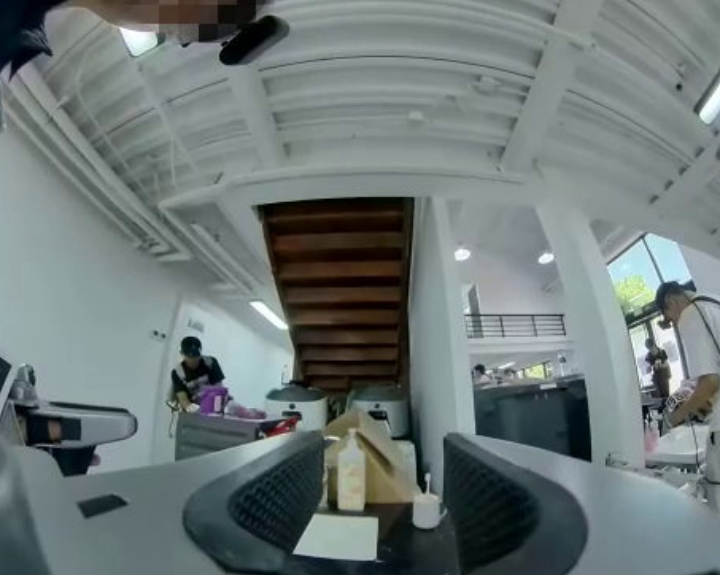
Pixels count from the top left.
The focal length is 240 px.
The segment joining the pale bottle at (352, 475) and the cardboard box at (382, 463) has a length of 0.15 meters.
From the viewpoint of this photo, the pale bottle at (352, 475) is 0.70 meters away.
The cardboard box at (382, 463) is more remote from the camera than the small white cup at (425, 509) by 0.27 meters.
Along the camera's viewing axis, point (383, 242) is 2.06 meters out.
